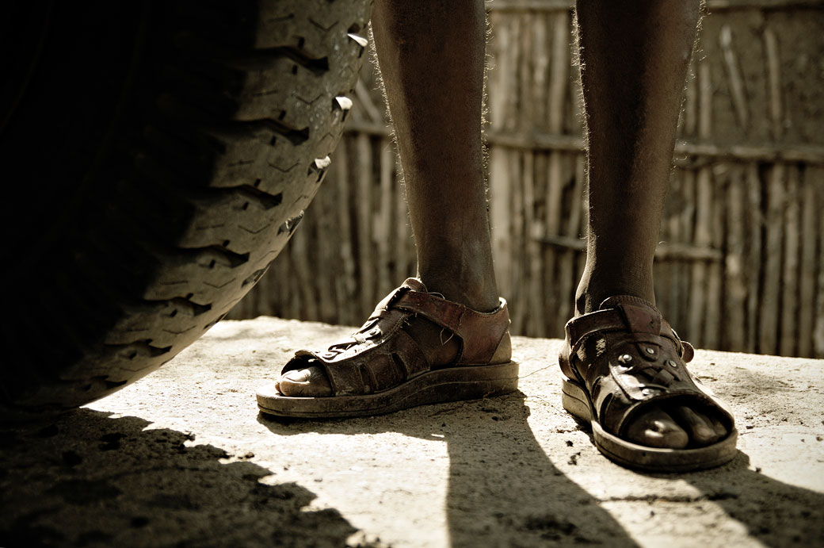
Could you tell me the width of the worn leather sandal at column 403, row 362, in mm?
112 mm, roughly.
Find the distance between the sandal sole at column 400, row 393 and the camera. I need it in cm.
Maybe 109.6 cm.
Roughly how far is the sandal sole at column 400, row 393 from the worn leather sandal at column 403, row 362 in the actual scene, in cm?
That's roughly 3.1 cm.
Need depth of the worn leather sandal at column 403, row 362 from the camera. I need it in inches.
Roughly 43.0 in from the viewpoint.
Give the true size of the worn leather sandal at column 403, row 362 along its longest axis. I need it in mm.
Best guess, 257 mm.
